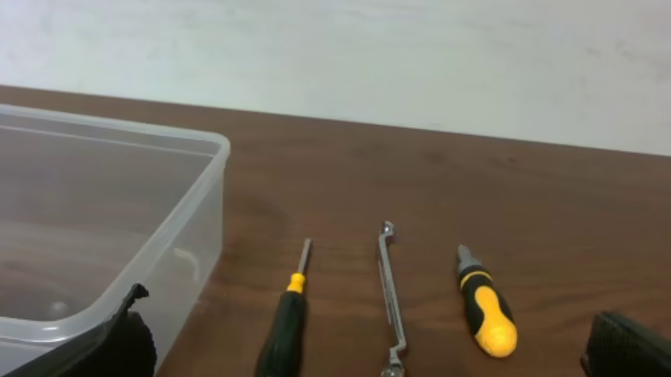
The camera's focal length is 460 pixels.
Which direction and how far sideways to align the fingertips with the screwdriver at [278, 366]? Reply in plain English. Laterally, the screwdriver at [278, 366] lies away from the gripper tips by 5.3 centimeters left.
Is the box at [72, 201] within a radius of 70 centimeters around the gripper fingertips? yes
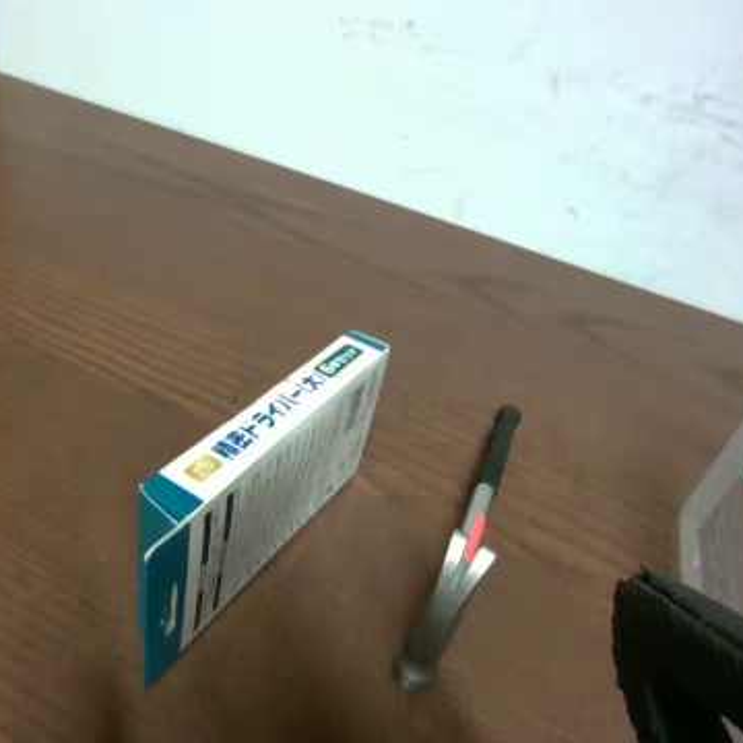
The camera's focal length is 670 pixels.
Which direction and how far sideways to align the fingertips with the box at [250, 481]? Reply in plain English. Laterally, the box at [250, 481] lies away from the gripper tips by 1.0 centimeters left.
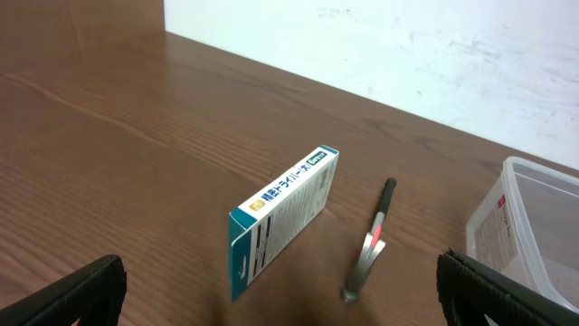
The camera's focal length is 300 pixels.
Which direction and how far sideways to align the fingertips with the box at [278, 211]? Reply in plain English. Laterally, the box at [278, 211] lies away from the gripper tips by 1.0 centimeters left.
